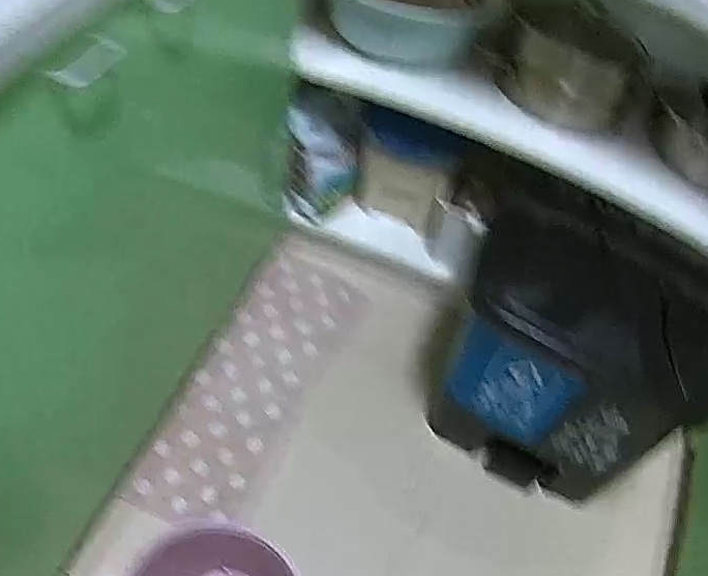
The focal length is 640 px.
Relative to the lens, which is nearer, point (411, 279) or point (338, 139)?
point (338, 139)

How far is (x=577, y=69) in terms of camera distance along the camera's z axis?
2.947 ft

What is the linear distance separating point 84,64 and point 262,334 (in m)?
0.744

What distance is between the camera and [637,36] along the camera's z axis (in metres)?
0.972

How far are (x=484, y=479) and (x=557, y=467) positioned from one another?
0.436 feet

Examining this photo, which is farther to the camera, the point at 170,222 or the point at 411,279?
the point at 411,279

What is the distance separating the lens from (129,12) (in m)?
0.494

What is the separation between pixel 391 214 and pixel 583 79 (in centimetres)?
47.2

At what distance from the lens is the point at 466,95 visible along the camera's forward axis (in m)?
0.995

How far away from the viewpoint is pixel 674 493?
1.079 meters

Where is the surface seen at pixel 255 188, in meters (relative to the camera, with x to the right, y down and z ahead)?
(-0.149, -0.158, 0.991)

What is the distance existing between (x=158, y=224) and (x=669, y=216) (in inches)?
29.25

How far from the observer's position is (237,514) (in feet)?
3.048

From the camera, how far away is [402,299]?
1.253 m

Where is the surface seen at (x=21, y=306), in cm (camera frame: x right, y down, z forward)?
(-28.5, 0.8, 50.1)

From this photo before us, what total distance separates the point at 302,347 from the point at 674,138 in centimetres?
75.6

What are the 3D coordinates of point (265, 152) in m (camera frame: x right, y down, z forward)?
(-0.130, -0.212, 0.980)

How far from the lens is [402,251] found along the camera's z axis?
121.1 cm

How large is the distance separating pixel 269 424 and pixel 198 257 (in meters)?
0.328

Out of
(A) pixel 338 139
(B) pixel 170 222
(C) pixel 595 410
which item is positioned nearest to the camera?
(B) pixel 170 222

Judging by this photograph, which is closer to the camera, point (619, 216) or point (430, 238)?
point (619, 216)

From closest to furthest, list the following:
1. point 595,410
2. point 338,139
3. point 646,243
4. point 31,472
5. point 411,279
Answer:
1. point 31,472
2. point 595,410
3. point 646,243
4. point 338,139
5. point 411,279

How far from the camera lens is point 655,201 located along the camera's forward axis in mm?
919
